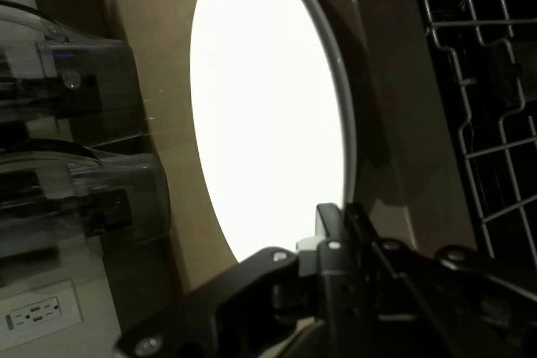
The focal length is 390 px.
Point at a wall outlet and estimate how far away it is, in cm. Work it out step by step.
Pixel: (37, 312)
Opposite edges: (28, 292), (42, 335)
Size in pixels = √((42 − 28)² + (335 − 292)²) = 45 px
True size ≈ 7.6 cm
Depth = focal length × true size / size in pixels = 390 × 7.6 / 45 = 65.9 cm
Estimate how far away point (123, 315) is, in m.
0.705
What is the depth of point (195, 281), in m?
0.574
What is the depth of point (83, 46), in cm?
57.0
